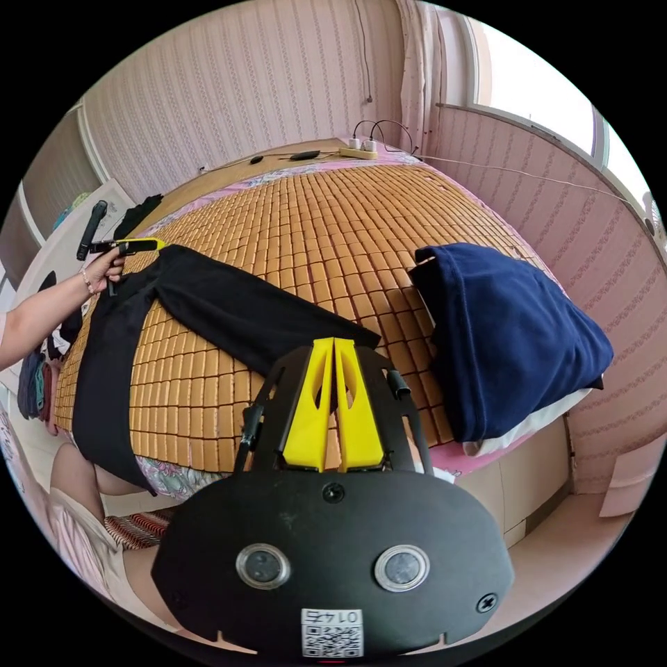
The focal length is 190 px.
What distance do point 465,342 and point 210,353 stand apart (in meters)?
0.296

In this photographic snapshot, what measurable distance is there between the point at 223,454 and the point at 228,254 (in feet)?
1.149

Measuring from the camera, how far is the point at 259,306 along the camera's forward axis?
256mm

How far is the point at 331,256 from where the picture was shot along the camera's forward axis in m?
0.289

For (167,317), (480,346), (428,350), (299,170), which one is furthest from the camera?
(299,170)

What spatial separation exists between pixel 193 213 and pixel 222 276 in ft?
1.782

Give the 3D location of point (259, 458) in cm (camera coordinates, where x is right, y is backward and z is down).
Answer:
(-2.5, -5.6, 4.0)

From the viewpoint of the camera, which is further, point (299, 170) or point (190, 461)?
point (299, 170)

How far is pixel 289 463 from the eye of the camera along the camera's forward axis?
0.184 ft

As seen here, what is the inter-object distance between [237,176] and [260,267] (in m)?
0.835

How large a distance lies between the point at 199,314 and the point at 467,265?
0.365 m

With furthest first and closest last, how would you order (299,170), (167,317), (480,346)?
(299,170) → (167,317) → (480,346)

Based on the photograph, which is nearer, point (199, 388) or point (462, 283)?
point (462, 283)

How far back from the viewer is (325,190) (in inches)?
17.10

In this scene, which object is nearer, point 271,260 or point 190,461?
point 190,461

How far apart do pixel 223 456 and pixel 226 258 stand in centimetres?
34.2

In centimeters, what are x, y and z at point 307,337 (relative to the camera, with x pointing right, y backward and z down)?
(-3.2, -22.7, -0.2)

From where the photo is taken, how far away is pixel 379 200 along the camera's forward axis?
1.248ft

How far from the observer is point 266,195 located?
0.468 m

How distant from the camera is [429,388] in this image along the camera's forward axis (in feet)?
0.603

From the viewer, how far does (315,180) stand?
1.603 feet

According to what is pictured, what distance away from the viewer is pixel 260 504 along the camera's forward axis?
39 millimetres

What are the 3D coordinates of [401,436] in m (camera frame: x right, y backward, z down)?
(0.024, -0.063, 0.035)
